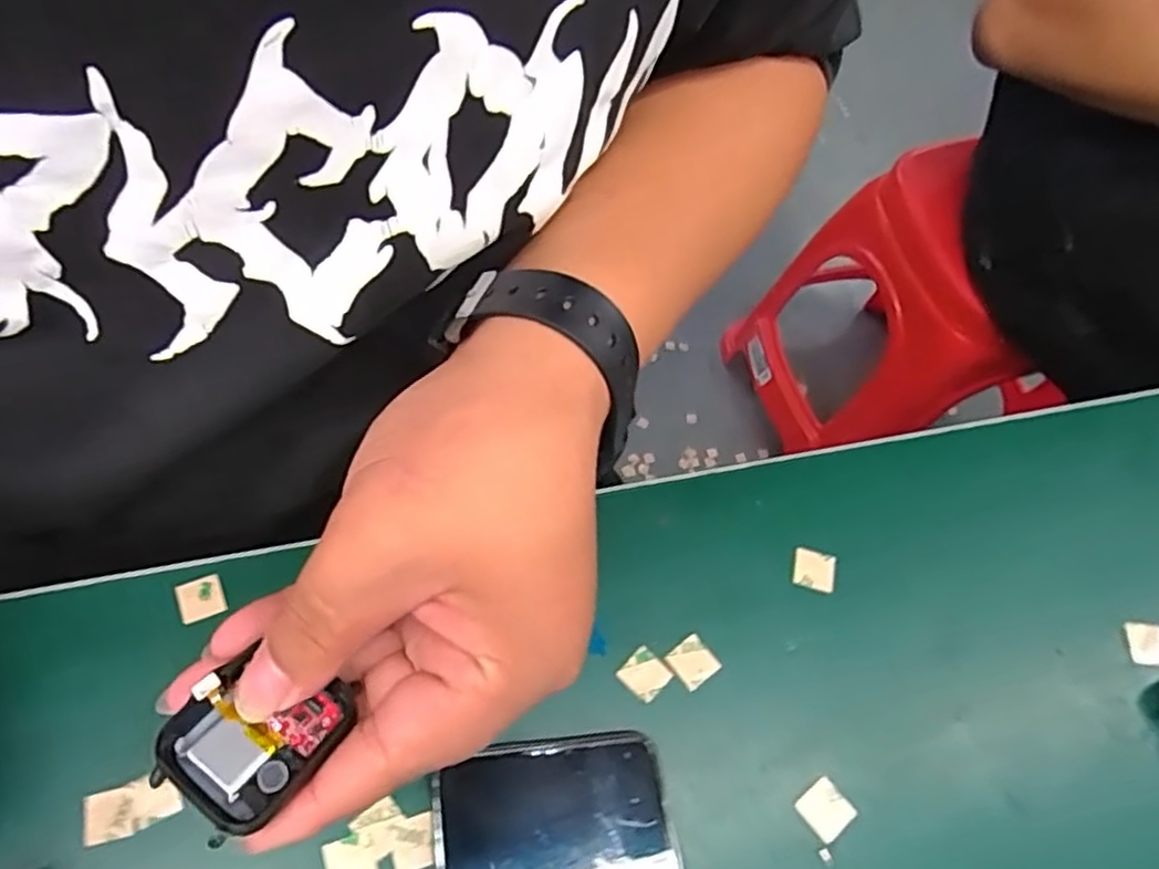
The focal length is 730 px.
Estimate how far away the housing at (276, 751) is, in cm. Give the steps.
Endpoints: (356, 695), (209, 843)
Physical span ≈ 5.4 cm
Span in the image = √((356 - 209)² + (843 - 695)²) = 209 px
Distance = focal length · physical span / span in the image = 730 · 5.4 / 209 = 18.9 cm
